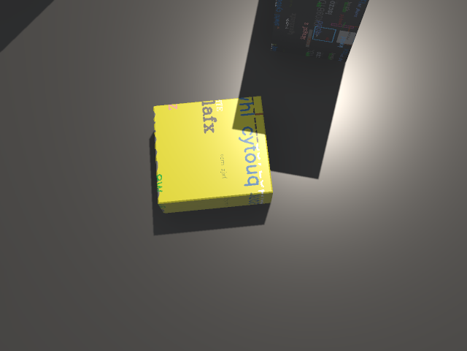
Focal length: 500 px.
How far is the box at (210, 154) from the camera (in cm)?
33.8
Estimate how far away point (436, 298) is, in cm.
33.3
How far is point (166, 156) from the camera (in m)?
0.338
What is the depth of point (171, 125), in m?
0.345
